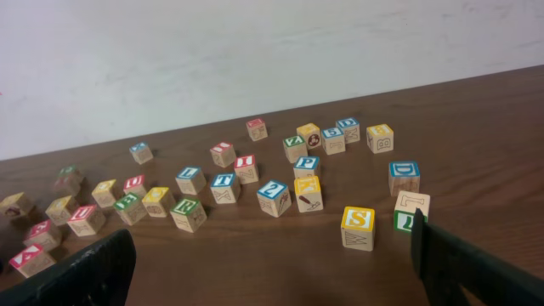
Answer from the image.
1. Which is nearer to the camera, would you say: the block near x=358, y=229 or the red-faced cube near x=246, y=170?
The block sits closer.
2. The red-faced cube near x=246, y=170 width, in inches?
My estimate is 1.2 inches.
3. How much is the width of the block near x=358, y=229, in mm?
Somewhere near 32 millimetres.
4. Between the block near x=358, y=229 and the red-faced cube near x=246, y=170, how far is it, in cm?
roughly 18.8 centimetres
